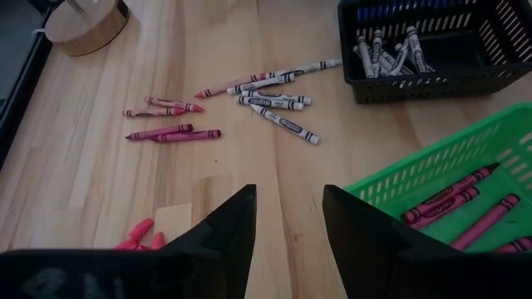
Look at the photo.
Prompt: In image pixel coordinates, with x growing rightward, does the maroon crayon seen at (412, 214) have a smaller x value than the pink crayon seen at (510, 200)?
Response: yes

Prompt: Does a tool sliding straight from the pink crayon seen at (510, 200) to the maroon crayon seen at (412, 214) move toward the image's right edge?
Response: no

